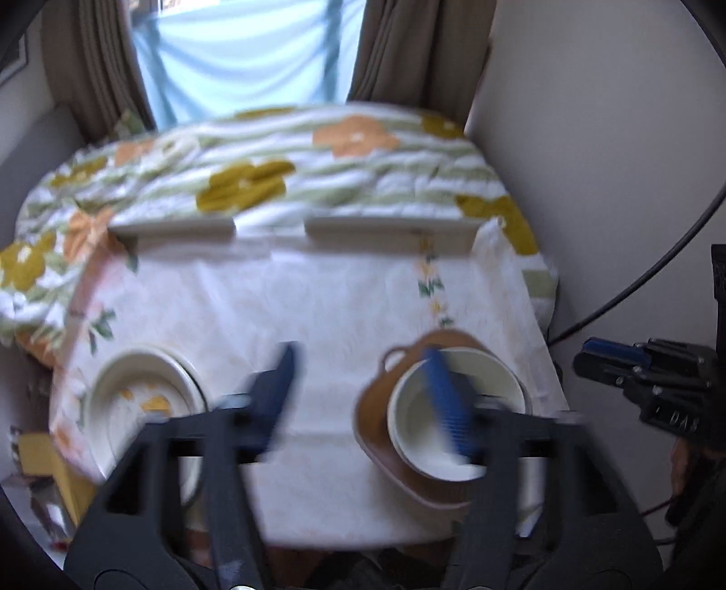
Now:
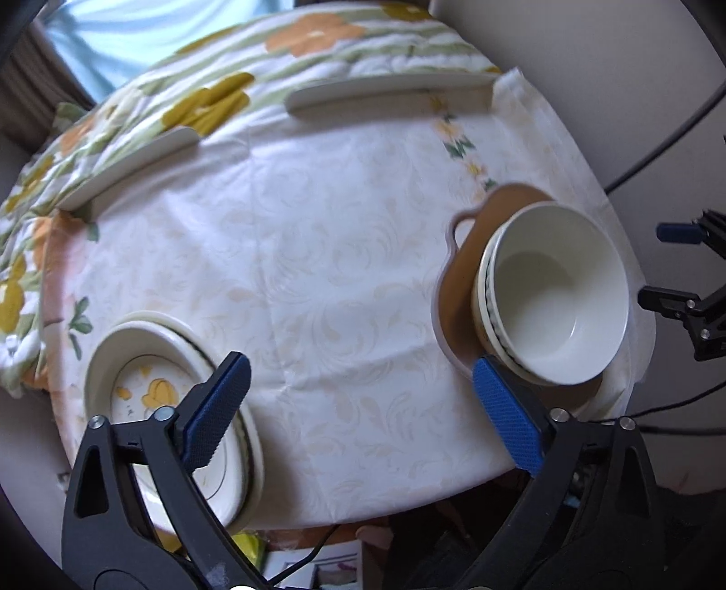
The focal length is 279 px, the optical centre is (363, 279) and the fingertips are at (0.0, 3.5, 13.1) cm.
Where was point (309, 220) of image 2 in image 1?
[298, 323]
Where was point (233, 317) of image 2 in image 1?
[227, 375]
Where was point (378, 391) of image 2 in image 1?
[313, 454]
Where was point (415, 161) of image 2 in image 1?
[390, 295]
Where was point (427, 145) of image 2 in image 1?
[404, 281]
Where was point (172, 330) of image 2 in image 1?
[183, 367]
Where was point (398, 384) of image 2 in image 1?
[330, 453]
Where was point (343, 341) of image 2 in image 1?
[298, 412]
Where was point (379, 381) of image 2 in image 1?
[317, 447]
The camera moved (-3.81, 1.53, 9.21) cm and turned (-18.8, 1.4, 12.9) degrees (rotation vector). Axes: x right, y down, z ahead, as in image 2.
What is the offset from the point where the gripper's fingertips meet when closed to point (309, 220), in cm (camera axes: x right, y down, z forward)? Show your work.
Match in image 1: (298, 323)
Lens distortion: too large to triangulate
Depth by eye ≈ 25.0 cm
Right of the camera ≈ -5.0 cm
Down from the camera ≈ -5.4 cm
Offset = (right, down, depth) - fingertips = (-5.0, -5.4, 25.0) - (0.0, 3.5, 13.1) = (-5.0, -8.9, 11.9) cm
Is that point where the fingertips would close? no
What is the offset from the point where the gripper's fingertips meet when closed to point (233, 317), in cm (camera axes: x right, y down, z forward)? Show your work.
Match in image 1: (227, 375)
Lens distortion: too large to triangulate
Depth by eye ≈ 22.1 cm
Right of the camera ≈ -11.2 cm
Down from the camera ≈ 3.3 cm
Offset = (right, down, depth) - fingertips = (-11.2, 3.3, 22.1) - (0.0, 3.5, 13.1) = (-11.2, -0.2, 9.0) cm
Is that point where the fingertips would close? no
